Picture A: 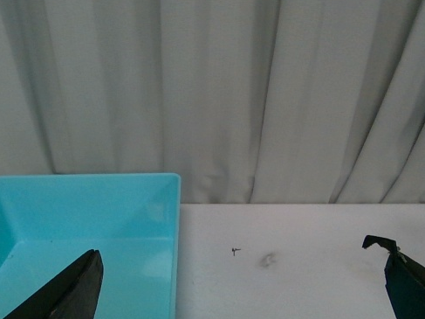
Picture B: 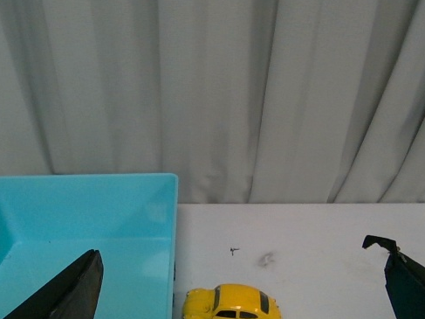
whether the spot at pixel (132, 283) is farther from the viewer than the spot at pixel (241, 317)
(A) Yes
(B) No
A
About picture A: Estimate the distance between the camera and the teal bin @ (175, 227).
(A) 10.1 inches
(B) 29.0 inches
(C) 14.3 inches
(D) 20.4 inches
C
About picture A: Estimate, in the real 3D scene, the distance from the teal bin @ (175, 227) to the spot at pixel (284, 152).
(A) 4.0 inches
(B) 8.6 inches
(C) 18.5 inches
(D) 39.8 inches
B
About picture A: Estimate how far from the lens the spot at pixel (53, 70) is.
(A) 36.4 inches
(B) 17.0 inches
B
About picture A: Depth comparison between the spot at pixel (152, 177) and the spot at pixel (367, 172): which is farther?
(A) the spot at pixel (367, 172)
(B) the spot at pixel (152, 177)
A
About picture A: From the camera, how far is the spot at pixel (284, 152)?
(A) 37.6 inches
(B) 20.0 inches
B
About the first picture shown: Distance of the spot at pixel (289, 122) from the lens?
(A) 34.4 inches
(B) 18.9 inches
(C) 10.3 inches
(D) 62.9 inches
B
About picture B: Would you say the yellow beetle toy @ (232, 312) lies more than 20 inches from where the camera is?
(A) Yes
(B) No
B
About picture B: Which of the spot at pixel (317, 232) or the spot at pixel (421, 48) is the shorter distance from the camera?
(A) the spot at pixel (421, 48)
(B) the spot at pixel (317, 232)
A
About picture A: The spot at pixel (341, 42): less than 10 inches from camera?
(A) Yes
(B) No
B
